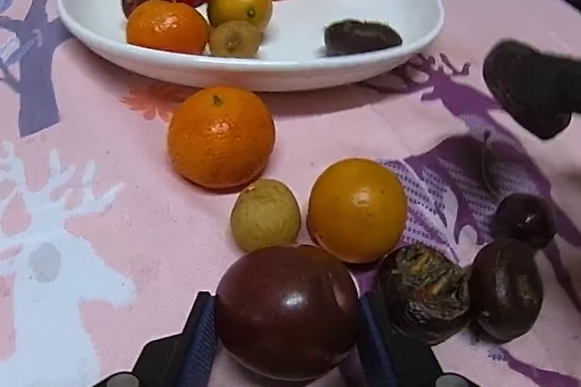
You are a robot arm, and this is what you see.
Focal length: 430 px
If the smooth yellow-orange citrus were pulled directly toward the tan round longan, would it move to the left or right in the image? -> left
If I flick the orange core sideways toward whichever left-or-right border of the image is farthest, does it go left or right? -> left
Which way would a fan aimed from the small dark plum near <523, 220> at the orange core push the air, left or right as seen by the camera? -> left
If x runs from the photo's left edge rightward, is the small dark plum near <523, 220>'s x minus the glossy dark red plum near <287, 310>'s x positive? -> yes
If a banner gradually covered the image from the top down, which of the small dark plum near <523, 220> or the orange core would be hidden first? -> the small dark plum
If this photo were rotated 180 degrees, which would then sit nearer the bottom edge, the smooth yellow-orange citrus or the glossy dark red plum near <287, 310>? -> the smooth yellow-orange citrus
